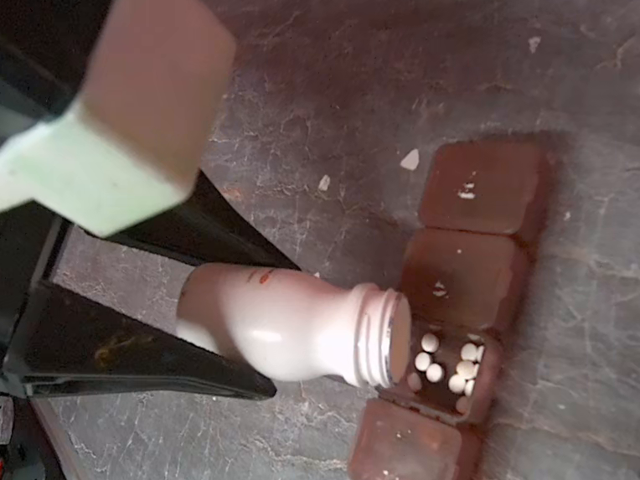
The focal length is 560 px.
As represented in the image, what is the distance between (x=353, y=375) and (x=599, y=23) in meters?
0.142

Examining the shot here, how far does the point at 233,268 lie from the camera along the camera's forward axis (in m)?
0.185

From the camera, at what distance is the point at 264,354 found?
17.0 cm

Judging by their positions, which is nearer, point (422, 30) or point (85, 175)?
point (85, 175)

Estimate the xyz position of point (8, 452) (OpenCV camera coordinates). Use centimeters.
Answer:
(-22.6, 14.6, 40.1)

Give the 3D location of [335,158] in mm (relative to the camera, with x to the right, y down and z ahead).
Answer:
(8, -34, 273)

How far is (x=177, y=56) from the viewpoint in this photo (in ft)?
0.298

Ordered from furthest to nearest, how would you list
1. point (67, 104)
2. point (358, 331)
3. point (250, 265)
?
point (250, 265) → point (358, 331) → point (67, 104)

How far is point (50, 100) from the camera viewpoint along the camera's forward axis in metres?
0.076

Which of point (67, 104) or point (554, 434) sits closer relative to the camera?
point (67, 104)

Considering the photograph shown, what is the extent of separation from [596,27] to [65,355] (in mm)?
194

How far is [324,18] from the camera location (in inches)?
12.29

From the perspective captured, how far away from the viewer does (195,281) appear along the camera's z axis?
18.3cm

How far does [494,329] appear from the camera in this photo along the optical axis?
6.69 inches

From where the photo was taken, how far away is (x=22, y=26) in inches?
2.87

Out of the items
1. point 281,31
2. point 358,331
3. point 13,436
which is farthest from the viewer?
point 13,436

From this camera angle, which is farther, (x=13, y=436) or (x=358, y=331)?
(x=13, y=436)

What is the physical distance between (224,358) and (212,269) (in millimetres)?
29

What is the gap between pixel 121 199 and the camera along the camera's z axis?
3.61 inches

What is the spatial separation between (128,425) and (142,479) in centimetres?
3.7

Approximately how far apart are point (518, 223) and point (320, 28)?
0.178 m

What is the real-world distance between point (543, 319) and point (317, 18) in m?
0.201

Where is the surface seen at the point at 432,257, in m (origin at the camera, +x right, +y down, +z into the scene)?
(0.038, 0.006, 0.190)
